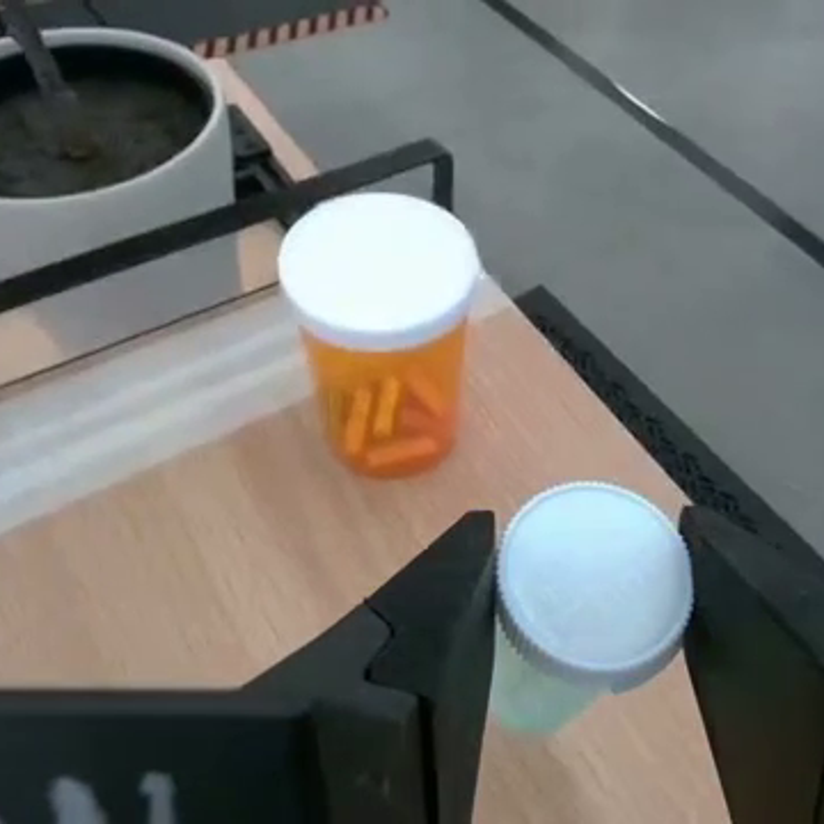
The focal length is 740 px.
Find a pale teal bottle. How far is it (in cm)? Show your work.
Pixel: (584, 600)
Edge pixels: (497, 604), (689, 615)
Size in the image = sqrt((689 - 497)^2 + (615 - 604)^2) = 192 px
True size ≈ 2.4 cm
Distance from the camera = focal length * true size / size in the image = 740 * 2.4 / 192 = 9.2 cm
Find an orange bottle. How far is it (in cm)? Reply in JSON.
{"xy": [378, 328], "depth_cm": 15.4}
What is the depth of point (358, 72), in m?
2.10
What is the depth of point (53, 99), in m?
0.30
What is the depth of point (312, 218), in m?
0.17
